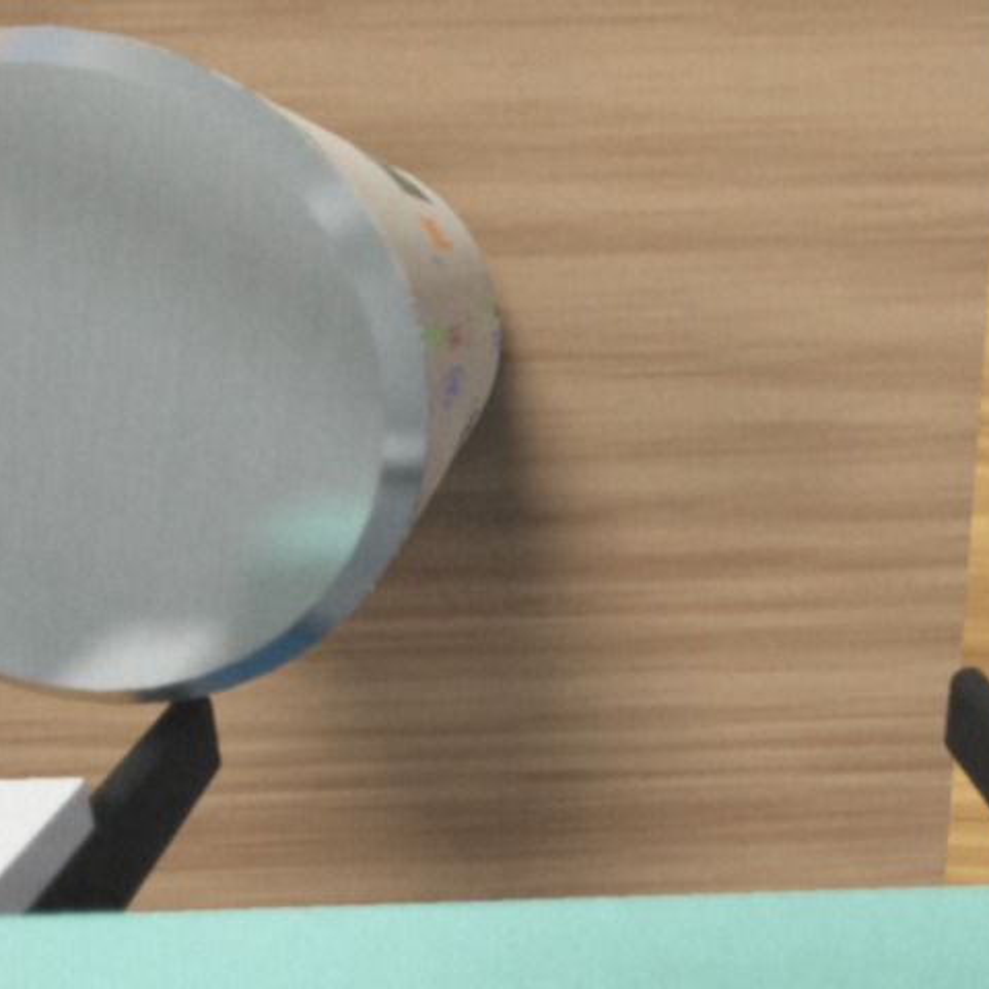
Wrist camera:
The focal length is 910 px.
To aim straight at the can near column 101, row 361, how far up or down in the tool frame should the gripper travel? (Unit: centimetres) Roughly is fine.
6 up
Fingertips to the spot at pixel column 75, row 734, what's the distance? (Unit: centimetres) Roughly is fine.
16
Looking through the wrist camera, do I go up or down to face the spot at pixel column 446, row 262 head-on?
up
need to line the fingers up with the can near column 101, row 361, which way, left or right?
left
